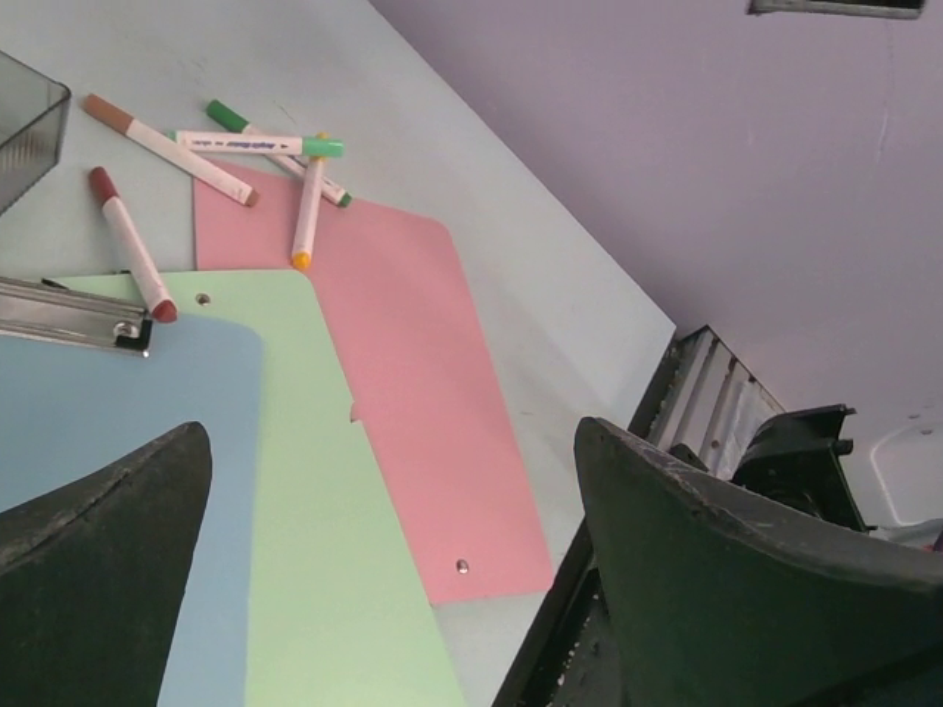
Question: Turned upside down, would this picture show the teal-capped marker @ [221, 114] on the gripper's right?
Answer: yes

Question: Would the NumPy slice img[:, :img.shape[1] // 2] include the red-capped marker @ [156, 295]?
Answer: yes

